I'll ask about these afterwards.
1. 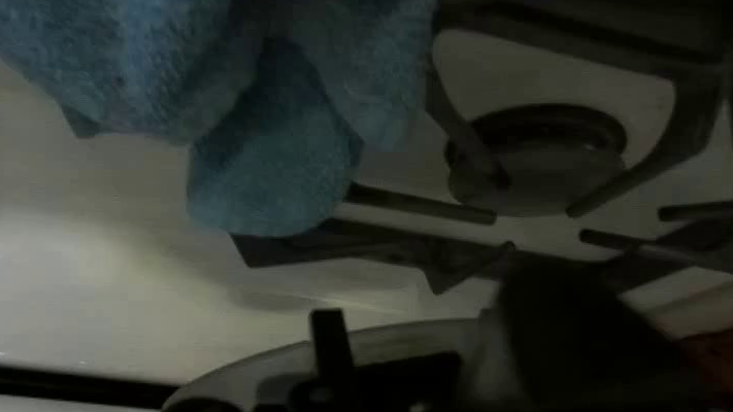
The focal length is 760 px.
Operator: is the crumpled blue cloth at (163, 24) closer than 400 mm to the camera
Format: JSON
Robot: {"result": true}
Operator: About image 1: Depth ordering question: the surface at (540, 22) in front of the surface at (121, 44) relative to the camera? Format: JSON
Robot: {"result": false}
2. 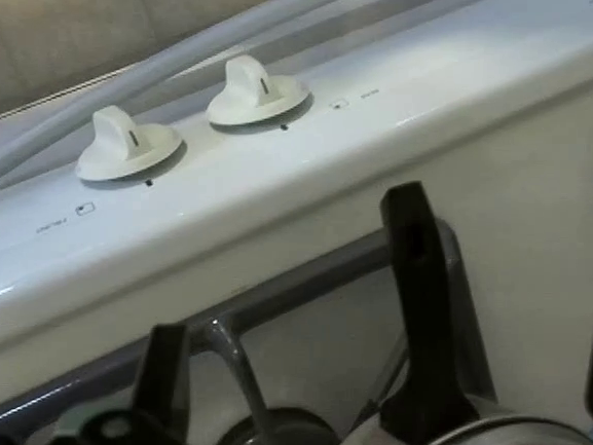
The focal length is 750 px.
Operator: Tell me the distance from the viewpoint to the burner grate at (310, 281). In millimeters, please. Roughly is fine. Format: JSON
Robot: {"result_mm": 366}
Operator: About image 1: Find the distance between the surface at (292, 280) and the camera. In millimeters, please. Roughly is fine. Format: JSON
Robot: {"result_mm": 470}
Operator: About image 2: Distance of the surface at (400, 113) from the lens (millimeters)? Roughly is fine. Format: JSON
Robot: {"result_mm": 374}
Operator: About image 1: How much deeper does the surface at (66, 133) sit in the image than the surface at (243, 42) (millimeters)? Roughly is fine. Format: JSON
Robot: {"result_mm": 130}
